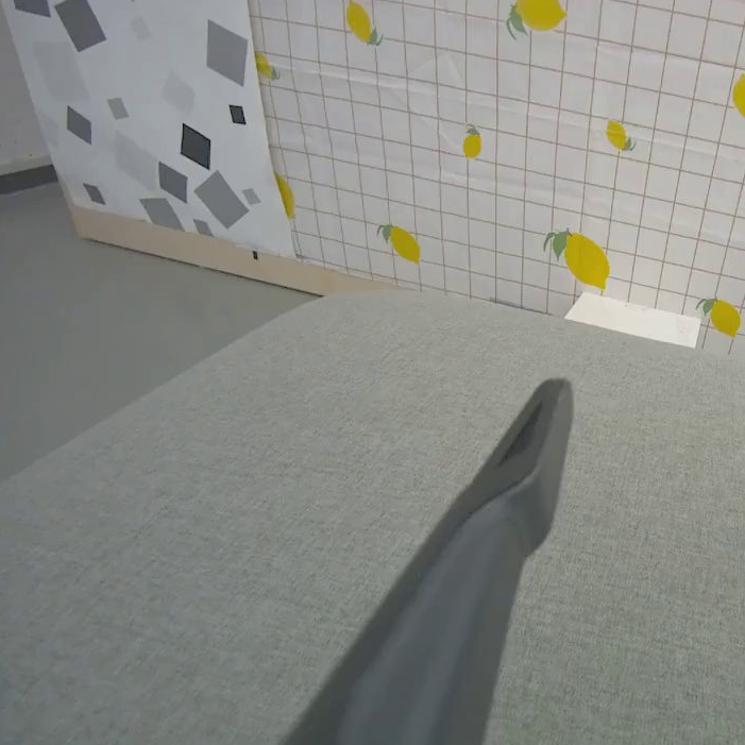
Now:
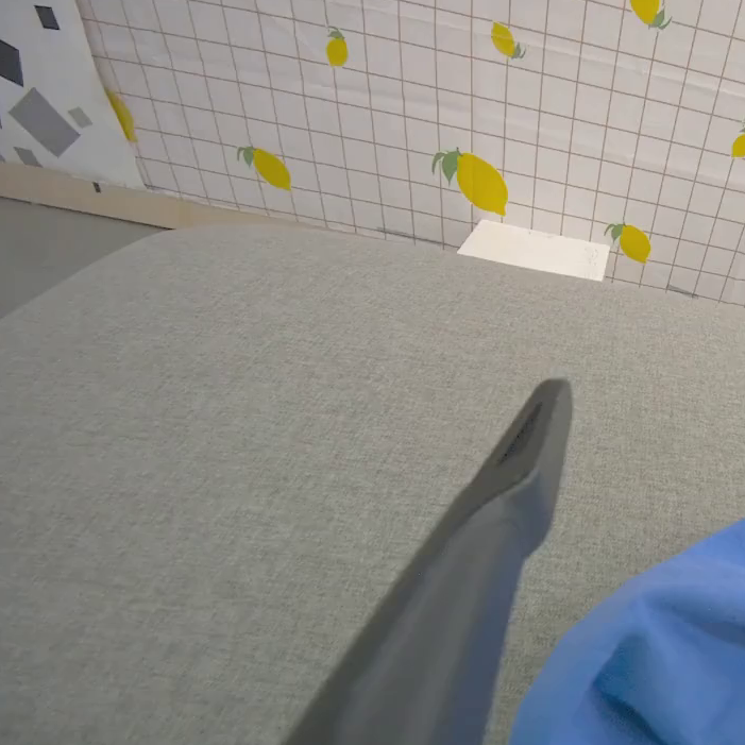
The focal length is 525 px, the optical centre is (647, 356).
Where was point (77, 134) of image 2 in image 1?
[246, 210]
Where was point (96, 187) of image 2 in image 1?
[254, 255]
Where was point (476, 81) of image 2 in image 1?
[589, 170]
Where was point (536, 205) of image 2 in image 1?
[634, 280]
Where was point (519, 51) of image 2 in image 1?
[629, 144]
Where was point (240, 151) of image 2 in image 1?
[380, 228]
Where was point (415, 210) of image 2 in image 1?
[524, 283]
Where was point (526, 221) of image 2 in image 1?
[624, 295]
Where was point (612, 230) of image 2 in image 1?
[704, 304]
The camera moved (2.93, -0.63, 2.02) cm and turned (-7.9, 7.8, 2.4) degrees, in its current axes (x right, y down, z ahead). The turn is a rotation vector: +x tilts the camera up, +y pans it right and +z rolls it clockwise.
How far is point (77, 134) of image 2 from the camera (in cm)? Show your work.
Same point in image 1: (246, 210)
Lens distortion: too large to triangulate
Depth by eye ≈ 81.9 cm
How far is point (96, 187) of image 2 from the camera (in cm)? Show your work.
Same point in image 1: (254, 255)
Lens distortion: too large to triangulate
Depth by eye ≈ 88.3 cm
